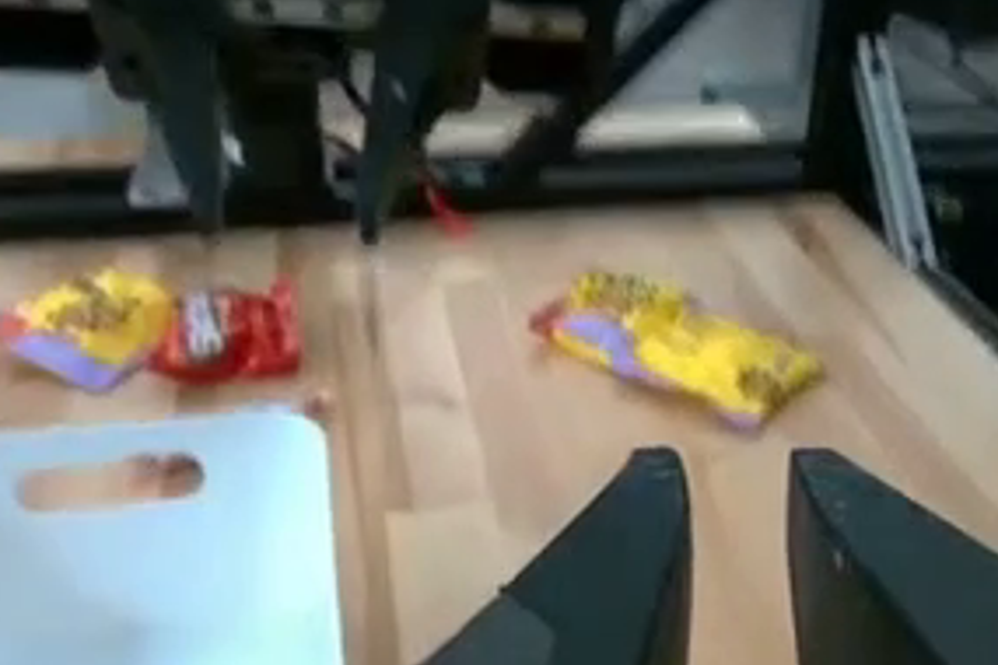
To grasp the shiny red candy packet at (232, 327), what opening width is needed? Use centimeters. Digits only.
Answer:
6.0
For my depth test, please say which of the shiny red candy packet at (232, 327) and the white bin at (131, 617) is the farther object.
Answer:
shiny red candy packet
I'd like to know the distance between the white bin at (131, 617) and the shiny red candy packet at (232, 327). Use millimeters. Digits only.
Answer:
183
